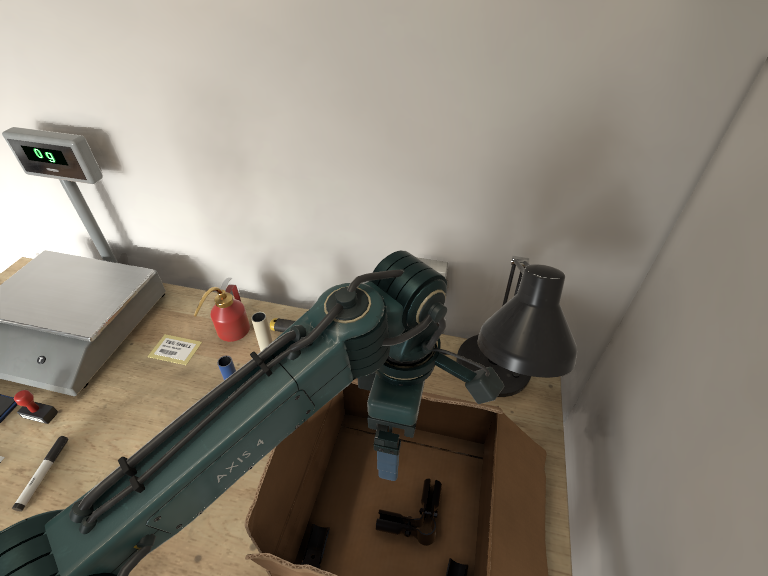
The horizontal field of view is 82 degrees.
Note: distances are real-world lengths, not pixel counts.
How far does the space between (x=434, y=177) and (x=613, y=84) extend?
32.0 centimetres

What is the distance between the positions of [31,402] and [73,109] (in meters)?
0.604

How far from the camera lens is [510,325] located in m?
0.591

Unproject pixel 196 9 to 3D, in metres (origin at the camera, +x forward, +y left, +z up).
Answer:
(0.741, 0.312, 0.463)

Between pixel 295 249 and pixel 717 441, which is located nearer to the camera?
pixel 717 441

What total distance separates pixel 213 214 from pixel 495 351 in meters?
0.754

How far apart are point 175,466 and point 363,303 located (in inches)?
6.36

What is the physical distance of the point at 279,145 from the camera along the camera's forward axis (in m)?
0.878

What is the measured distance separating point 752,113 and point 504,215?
0.385 metres

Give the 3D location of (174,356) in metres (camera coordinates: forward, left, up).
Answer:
(1.029, 0.484, -0.158)

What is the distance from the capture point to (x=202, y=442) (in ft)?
0.948

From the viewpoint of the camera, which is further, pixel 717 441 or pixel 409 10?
pixel 409 10

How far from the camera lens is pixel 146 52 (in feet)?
2.664

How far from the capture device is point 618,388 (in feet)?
3.032

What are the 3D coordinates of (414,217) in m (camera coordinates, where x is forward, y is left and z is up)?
(0.918, -0.063, 0.145)

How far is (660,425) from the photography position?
726 mm

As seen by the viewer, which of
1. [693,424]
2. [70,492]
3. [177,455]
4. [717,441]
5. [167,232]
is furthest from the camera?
[167,232]

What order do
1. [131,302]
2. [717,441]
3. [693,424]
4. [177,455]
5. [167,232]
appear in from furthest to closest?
1. [167,232]
2. [131,302]
3. [693,424]
4. [717,441]
5. [177,455]

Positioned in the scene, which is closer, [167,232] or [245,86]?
[245,86]

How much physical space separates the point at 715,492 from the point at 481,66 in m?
0.674

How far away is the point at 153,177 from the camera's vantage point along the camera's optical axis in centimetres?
101.0

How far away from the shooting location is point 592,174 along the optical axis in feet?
2.531

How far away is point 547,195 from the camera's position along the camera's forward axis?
2.681 ft
